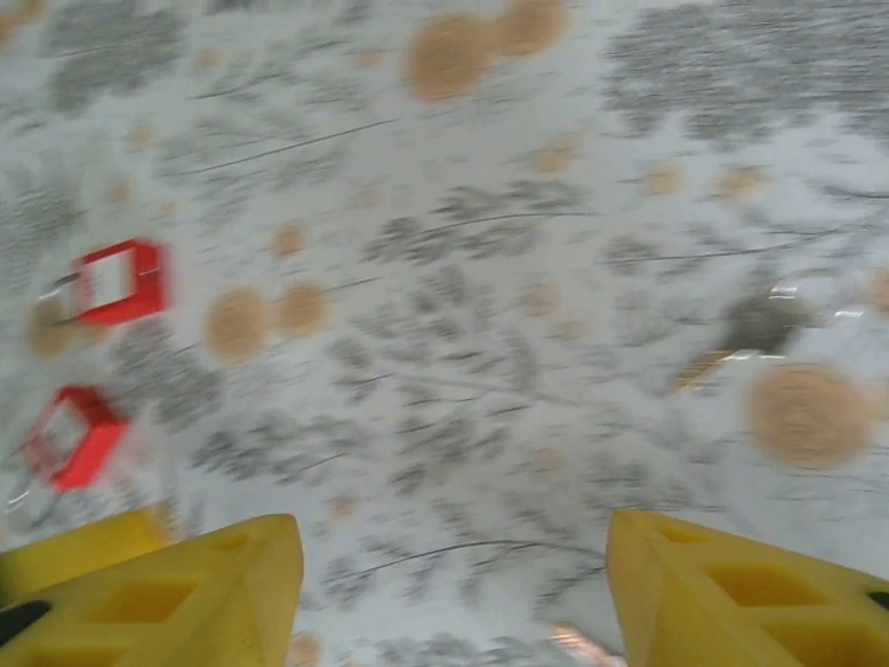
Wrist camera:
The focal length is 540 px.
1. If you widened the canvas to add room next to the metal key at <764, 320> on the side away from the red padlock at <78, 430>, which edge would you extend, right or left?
Right
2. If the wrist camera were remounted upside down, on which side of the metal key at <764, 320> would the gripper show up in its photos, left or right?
Right
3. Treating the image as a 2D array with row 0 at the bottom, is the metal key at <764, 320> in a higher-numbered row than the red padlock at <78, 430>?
Yes
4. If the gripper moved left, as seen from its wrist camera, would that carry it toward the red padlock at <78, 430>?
Yes
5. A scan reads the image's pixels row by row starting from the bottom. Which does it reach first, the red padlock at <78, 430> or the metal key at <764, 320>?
The red padlock
